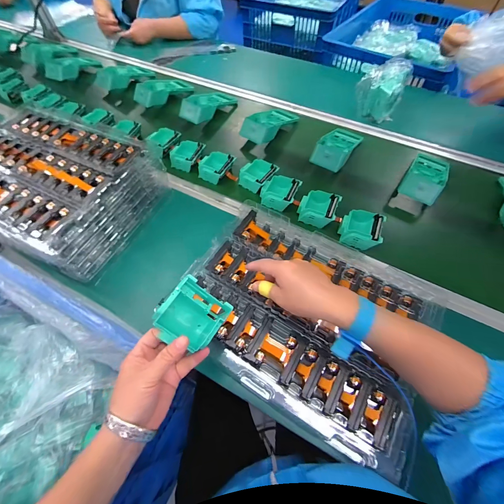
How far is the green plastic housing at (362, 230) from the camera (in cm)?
54.2
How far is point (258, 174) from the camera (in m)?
0.610
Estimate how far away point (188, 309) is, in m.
0.300
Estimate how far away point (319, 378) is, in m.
0.400
